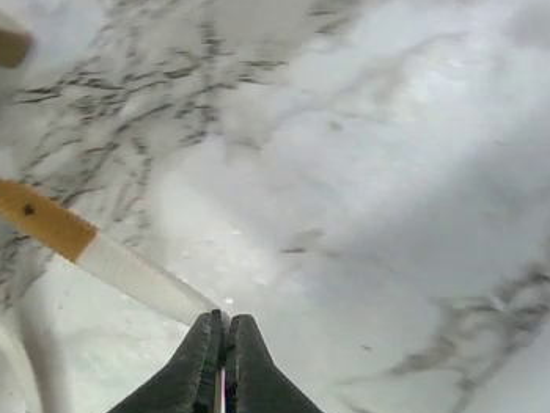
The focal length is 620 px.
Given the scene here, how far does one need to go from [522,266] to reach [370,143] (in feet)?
0.187

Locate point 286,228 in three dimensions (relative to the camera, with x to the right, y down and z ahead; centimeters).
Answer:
(0.4, 0.7, 19.6)

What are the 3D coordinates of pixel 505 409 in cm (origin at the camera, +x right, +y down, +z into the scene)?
(6.9, 6.1, 18.3)

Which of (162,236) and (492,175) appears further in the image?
(162,236)

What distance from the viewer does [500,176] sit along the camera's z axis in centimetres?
17.9

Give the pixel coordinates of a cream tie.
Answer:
(47, 223)

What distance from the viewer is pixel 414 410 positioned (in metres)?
0.189

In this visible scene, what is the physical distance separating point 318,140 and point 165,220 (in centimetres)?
5.7

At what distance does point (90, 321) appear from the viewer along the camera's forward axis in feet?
0.707

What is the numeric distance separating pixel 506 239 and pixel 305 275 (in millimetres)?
61

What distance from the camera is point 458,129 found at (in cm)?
18.1

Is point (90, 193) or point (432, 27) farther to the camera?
point (90, 193)

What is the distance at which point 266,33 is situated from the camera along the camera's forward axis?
19.4cm

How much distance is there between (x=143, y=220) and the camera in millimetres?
208

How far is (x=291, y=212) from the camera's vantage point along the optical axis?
0.640 feet

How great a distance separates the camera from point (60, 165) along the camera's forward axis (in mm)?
214

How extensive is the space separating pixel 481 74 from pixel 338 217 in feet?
0.190

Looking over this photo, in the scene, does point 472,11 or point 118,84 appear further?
point 118,84
